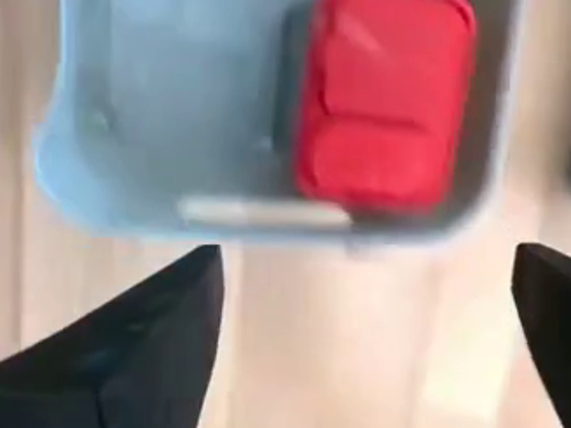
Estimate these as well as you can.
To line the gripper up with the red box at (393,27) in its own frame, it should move 1.3 centimeters right and 4.0 centimeters up.
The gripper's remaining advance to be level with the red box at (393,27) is 7.1 centimeters.
